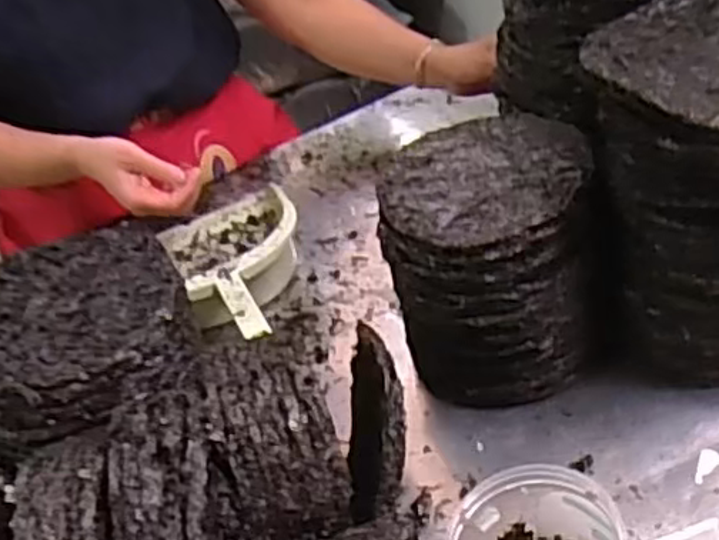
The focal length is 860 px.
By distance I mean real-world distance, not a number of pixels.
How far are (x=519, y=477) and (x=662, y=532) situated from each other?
242 millimetres

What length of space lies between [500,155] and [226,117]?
1.651 feet

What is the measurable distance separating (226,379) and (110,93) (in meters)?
0.540

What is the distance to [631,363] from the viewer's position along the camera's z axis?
2.719 feet

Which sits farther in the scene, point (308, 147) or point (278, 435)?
point (308, 147)

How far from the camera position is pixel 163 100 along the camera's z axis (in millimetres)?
1090

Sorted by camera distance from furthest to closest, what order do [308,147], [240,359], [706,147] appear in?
1. [308,147]
2. [240,359]
3. [706,147]

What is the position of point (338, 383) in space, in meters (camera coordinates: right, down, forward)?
(-0.018, 0.118, 0.895)

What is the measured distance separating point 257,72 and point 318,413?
5.334 feet

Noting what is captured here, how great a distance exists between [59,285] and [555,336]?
44.0 centimetres

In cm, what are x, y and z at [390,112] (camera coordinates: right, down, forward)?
(4.7, -21.4, 120.7)

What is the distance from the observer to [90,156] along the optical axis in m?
0.981

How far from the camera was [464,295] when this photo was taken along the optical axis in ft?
2.394

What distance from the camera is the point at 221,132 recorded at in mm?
1173

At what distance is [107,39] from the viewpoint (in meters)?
1.049

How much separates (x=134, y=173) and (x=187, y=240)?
0.451 ft

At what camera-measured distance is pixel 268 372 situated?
64.6 centimetres

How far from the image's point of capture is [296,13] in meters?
1.134

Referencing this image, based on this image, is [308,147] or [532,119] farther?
[308,147]

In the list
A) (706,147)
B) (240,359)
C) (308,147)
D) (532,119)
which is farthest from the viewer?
(308,147)

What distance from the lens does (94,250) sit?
0.832 metres

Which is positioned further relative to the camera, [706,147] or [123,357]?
[123,357]

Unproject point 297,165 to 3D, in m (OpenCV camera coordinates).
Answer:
(-0.076, -0.136, 1.175)
